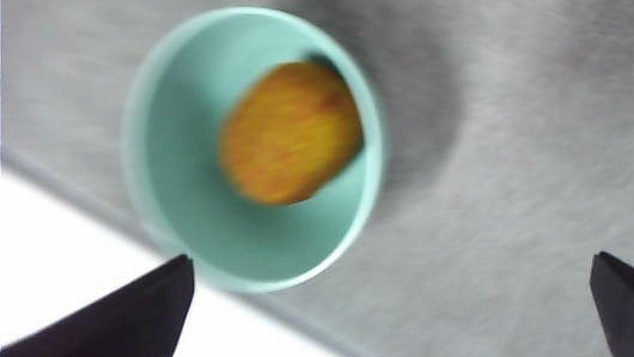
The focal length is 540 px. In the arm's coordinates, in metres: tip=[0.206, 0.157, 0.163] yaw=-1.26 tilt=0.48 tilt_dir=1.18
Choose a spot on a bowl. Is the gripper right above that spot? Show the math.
Bowl: at (169, 131)
Spot straight below the gripper: (502, 187)
Error right in the image ≈ -0.152 m
Error up in the image ≈ 0.024 m
Image right, in the arm's axes = (cos(yaw), sin(yaw)) = (cos(-1.26), sin(-1.26)) = (0.306, -0.952)
Image up, in the arm's axes = (-sin(yaw), cos(yaw)) = (0.952, 0.306)
Move = error right * image right + error up * image up = -0.152 * (0.306, -0.952) + 0.024 * (0.952, 0.306) = (-0.024, 0.152) m
Target = tip + move = (0.206, 0.157) + (-0.024, 0.152) = (0.182, 0.309) m
Distance to move = sqrt((-0.024)^2 + 0.152^2) = 0.154 m
Lined up (within 0.02 m)? 0.154 >= 0.02, so no
